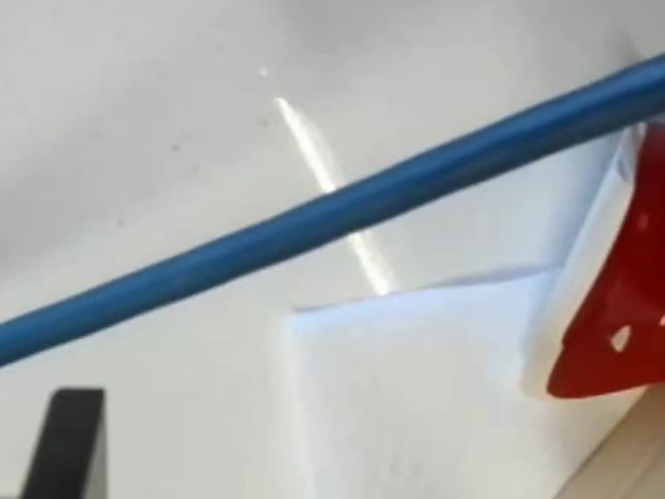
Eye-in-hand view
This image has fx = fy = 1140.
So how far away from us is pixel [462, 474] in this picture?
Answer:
30.9 cm
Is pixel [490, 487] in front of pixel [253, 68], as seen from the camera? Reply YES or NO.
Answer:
NO
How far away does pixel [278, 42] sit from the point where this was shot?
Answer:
25.6 cm
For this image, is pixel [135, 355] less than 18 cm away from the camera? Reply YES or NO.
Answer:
NO
